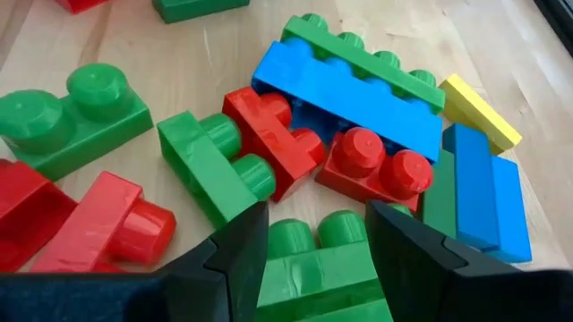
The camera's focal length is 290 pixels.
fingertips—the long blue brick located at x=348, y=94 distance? 10.5 centimeters.
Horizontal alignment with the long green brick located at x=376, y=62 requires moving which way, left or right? Right.
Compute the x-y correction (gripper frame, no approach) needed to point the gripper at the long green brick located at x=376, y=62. Right by 5.2 centimeters; up by 5.1 centimeters.
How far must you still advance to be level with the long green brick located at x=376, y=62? 12.6 centimeters.
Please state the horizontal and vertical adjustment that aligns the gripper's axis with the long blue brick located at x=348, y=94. Right by 2.8 centimeters; up by 3.1 centimeters.
